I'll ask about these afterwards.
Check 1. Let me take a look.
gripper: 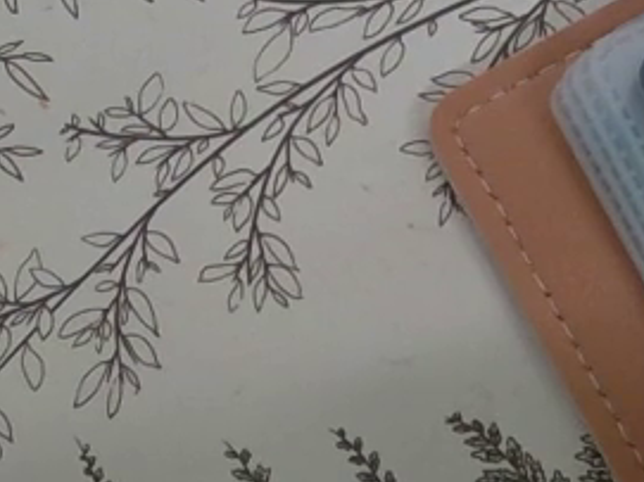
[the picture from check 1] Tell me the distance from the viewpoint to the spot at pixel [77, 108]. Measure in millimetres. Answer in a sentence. That's 114 mm.
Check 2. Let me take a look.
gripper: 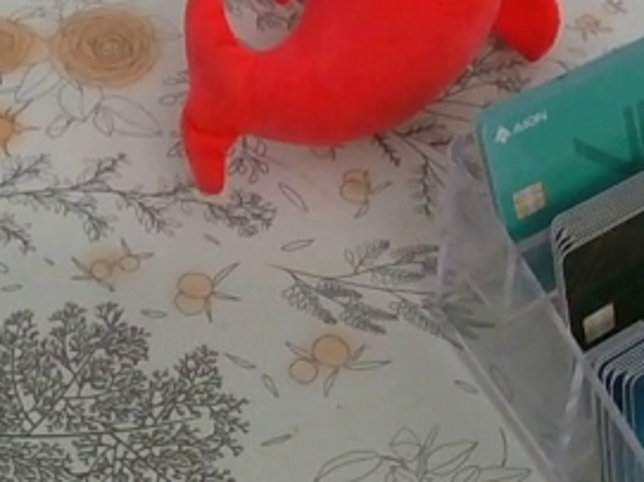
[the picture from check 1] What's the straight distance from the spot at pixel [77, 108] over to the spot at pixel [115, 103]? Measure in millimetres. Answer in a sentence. I'd say 5 mm.
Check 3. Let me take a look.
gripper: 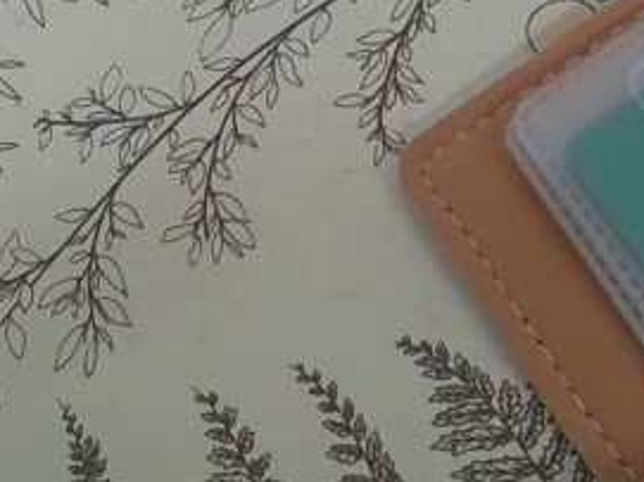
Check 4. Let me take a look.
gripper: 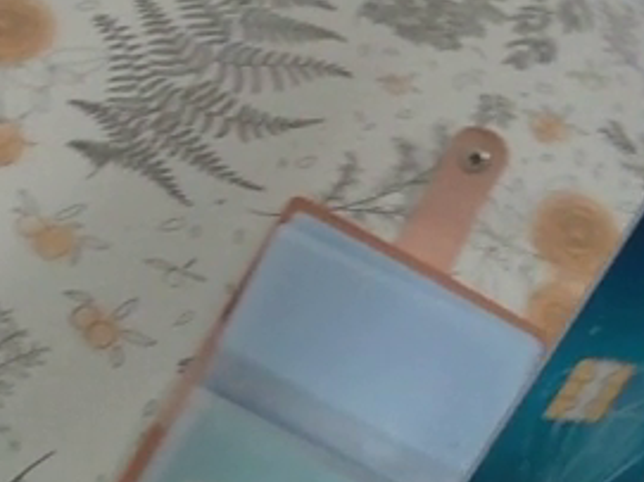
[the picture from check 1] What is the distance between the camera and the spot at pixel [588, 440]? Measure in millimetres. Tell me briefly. Looks like 106 mm.
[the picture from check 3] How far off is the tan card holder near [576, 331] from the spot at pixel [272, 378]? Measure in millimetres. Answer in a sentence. My estimate is 36 mm.
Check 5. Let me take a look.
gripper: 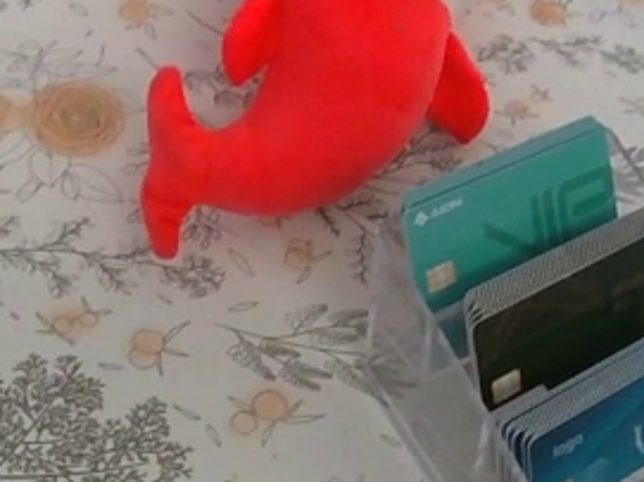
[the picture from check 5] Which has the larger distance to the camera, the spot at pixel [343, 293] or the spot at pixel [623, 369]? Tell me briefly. The spot at pixel [343, 293], by depth.
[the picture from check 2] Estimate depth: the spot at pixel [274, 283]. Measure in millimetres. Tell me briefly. Looks like 306 mm.
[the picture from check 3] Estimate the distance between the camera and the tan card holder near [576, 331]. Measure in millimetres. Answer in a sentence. I'd say 107 mm.
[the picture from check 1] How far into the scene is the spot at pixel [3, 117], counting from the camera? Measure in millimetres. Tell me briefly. Approximately 115 mm.
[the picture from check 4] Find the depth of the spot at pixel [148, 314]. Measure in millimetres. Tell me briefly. Around 304 mm.
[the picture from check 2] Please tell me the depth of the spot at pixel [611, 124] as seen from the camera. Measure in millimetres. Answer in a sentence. The spot at pixel [611, 124] sits about 282 mm away.
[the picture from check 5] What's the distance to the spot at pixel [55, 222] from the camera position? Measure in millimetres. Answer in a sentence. It's about 348 mm away.
